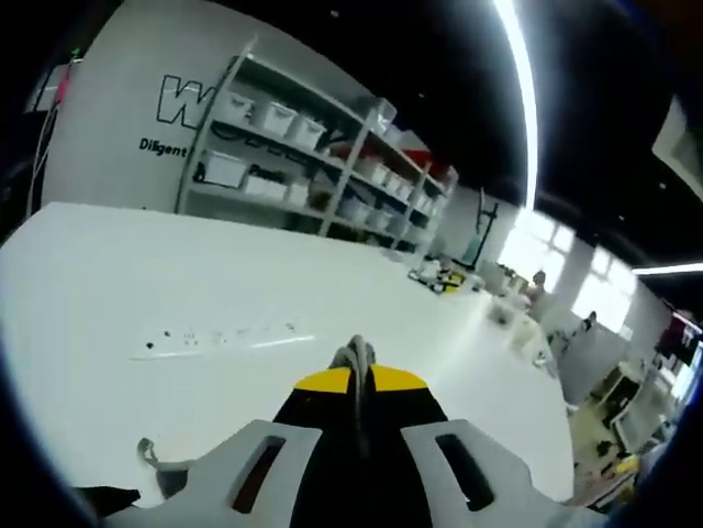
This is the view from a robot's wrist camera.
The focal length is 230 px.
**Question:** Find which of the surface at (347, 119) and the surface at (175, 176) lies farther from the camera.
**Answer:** The surface at (347, 119).

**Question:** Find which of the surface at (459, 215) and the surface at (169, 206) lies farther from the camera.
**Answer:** The surface at (459, 215).

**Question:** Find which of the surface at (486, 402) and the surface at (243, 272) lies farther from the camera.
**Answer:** The surface at (243, 272).

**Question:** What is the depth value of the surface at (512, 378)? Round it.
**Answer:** About 0.4 m.

